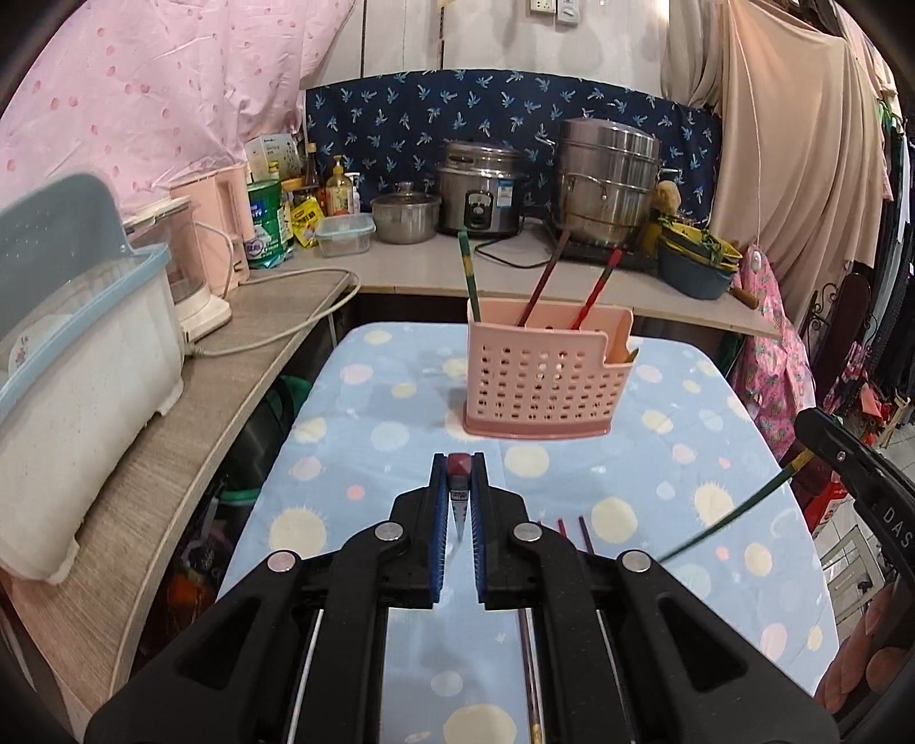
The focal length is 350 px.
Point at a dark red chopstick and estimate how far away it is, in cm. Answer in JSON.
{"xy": [458, 465], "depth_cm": 11.3}
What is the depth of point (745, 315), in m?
0.686
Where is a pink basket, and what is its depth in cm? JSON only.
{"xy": [544, 378], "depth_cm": 35.6}
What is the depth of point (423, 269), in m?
0.719
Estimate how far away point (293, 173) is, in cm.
94.1
